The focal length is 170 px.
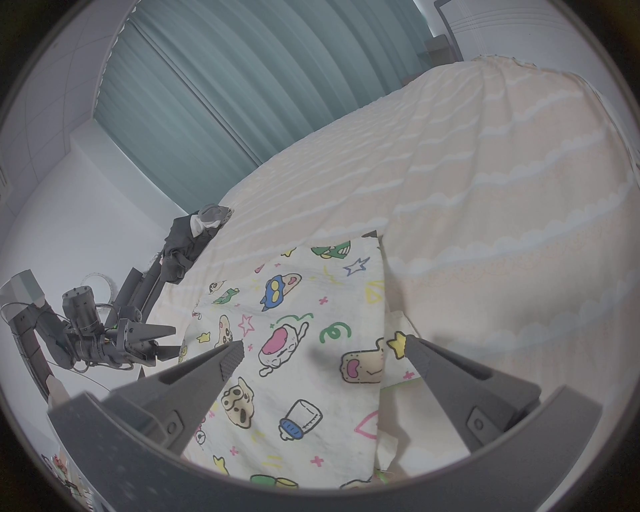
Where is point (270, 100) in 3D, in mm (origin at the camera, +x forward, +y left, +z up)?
(1020, 382, 1198)

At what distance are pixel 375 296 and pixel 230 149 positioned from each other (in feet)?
6.14

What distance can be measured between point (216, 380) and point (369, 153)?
0.43 meters

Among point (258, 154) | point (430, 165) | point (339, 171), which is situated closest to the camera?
point (430, 165)

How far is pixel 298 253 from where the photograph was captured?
210 mm

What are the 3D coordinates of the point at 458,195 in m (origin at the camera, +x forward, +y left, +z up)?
(0.148, -0.148, 0.065)

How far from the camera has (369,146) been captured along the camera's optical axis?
0.36 metres

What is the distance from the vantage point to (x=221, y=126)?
1.19 m

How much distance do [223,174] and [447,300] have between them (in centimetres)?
210.9

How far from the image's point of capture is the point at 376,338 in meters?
0.11

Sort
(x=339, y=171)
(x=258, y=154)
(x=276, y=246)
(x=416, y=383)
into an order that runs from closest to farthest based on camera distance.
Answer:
(x=416, y=383) → (x=276, y=246) → (x=339, y=171) → (x=258, y=154)

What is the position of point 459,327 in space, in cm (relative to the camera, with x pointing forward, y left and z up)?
(9.9, -10.2, -5.2)

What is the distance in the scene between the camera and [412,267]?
0.14 metres

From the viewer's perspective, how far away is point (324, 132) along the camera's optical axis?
0.77 meters

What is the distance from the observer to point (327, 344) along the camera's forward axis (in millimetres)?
112

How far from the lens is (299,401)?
0.352 ft

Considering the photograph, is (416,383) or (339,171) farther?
(339,171)

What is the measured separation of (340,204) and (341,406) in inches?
10.23

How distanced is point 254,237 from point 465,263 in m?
0.39

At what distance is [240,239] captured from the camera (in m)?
0.45

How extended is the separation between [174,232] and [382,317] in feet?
2.72

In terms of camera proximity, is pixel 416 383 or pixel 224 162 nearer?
pixel 416 383

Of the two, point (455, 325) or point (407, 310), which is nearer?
point (455, 325)
